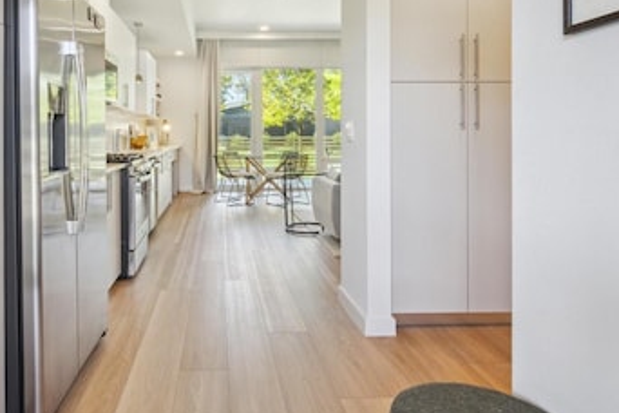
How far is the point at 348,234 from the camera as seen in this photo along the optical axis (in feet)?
10.4

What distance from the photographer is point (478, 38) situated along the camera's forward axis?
9.45 ft

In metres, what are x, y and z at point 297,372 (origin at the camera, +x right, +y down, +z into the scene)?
(-0.08, 0.75, 2.32)

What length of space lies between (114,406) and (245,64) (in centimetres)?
713

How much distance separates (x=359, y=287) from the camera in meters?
2.93

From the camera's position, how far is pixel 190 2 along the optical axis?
575cm

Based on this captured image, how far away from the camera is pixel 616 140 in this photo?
939 mm

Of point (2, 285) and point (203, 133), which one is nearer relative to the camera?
point (2, 285)

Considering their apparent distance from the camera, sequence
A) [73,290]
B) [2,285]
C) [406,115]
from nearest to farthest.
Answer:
[2,285] → [73,290] → [406,115]

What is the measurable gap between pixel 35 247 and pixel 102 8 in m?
2.91

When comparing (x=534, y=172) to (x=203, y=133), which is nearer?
(x=534, y=172)

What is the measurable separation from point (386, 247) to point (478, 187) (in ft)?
2.25

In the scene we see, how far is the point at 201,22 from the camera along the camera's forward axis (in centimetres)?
716

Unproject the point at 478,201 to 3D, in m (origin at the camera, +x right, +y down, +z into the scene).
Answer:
(0.95, -0.05, 3.02)

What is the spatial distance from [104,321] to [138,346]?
0.23 meters

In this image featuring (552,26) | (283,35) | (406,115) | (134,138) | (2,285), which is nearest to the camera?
(552,26)

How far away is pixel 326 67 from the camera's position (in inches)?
328

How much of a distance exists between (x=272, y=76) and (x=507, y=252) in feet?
20.0

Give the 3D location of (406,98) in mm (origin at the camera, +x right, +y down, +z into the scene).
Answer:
(538, -648, 2853)

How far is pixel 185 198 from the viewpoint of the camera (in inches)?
304

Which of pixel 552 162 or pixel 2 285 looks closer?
pixel 552 162

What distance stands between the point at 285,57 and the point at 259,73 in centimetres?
54

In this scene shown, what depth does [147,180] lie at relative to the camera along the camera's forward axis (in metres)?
4.06
